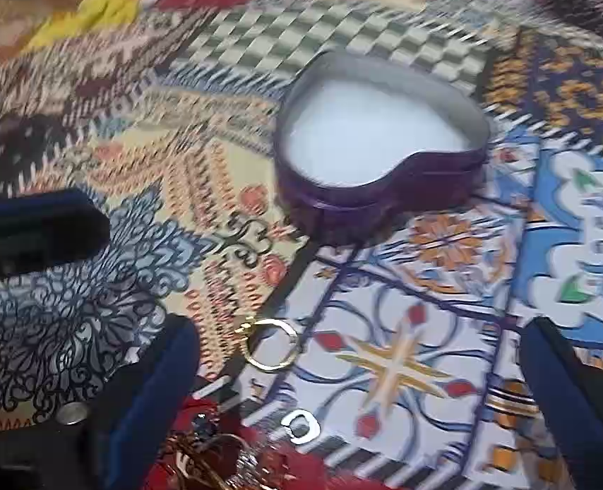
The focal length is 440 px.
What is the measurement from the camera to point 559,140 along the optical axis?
213 mm

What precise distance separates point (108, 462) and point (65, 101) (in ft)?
0.89

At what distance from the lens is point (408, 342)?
0.497ft

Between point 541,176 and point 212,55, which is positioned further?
point 212,55

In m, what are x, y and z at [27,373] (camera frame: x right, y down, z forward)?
(-0.121, 0.057, 0.158)

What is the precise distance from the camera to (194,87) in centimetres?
26.3

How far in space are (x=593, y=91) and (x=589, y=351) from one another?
0.666 ft

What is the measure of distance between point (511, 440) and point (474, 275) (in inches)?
2.95

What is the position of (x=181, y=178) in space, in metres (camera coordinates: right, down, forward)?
(-0.059, -0.031, 0.206)

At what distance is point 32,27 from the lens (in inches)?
28.56

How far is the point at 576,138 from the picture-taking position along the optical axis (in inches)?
8.43

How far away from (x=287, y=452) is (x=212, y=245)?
91mm

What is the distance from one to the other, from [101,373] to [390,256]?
5.01 inches

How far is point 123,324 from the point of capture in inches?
6.48

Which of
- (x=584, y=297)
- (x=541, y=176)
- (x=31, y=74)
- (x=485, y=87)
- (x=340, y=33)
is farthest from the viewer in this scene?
(x=31, y=74)

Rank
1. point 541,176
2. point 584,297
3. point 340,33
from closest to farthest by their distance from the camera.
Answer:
point 584,297 < point 541,176 < point 340,33

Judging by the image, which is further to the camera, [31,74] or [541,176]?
[31,74]

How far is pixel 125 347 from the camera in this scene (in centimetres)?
15.9

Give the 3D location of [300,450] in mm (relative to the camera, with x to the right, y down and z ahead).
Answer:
(-2, 66, 130)

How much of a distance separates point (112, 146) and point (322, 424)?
0.20 m

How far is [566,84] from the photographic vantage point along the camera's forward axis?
241 mm

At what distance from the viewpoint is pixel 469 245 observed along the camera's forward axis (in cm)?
18.2

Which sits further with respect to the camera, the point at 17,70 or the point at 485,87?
the point at 17,70
